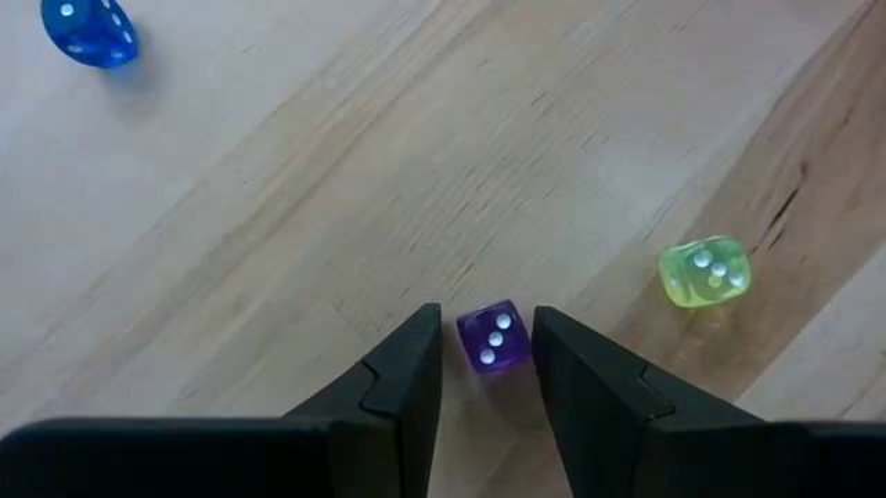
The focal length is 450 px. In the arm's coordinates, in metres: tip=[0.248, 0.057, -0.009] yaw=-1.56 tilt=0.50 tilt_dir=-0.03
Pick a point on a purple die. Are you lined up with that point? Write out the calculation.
Purple die: pixel (493, 339)
Spot straight below the gripper: (487, 331)
Offset right in the image ≈ 0.000 m
Offset up in the image ≈ -0.001 m
Image right, in the arm's axes = (cos(yaw), sin(yaw)) = (cos(-1.56), sin(-1.56)) = (0.011, -1.000)
Image up, in the arm's axes = (-sin(yaw), cos(yaw)) = (1.000, 0.011)
Move = offset right · image right + offset up · image up = 0.000 · (0.011, -1.000) + (-0.001) · (1.000, 0.011) = (-0.001, 0.000) m
New position = tip + move = (0.248, 0.057) + (-0.001, 0.000) = (0.247, 0.057) m
Distance to move = √((-0.001)² + 0.000²) = 0.001 m
Lined up (within 0.02 m)? 0.001 < 0.02, so yes
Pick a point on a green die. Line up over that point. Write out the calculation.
Green die: pixel (703, 271)
Spot straight below the gripper: (487, 331)
Offset right in the image ≈ 0.044 m
Offset up in the image ≈ 0.013 m
Image right, in the arm's axes = (cos(yaw), sin(yaw)) = (cos(-1.56), sin(-1.56)) = (0.011, -1.000)
Image up, in the arm's axes = (-sin(yaw), cos(yaw)) = (1.000, 0.011)
Move = offset right · image right + offset up · image up = 0.044 · (0.011, -1.000) + 0.013 · (1.000, 0.011) = (0.013, -0.044) m
New position = tip + move = (0.248, 0.057) + (0.013, -0.044) = (0.261, 0.013) m
Distance to move = √(0.013² + (-0.044)²) = 0.046 m
Lined up before the move (within 0.02 m)? 0.046 ≥ 0.02, so no
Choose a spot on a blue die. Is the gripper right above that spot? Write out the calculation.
Blue die: pixel (90, 32)
Spot straight below the gripper: (487, 331)
Offset right in the image ≈ -0.094 m
Offset up in the image ≈ 0.069 m
Image right, in the arm's axes = (cos(yaw), sin(yaw)) = (cos(-1.56), sin(-1.56)) = (0.011, -1.000)
Image up, in the arm's axes = (-sin(yaw), cos(yaw)) = (1.000, 0.011)
Move = offset right · image right + offset up · image up = -0.094 · (0.011, -1.000) + 0.069 · (1.000, 0.011) = (0.068, 0.095) m
New position = tip + move = (0.248, 0.057) + (0.068, 0.095) = (0.316, 0.152) m
Distance to move = √(0.068² + 0.095²) = 0.117 m
Lined up (within 0.02 m)? 0.117 ≥ 0.02, so no
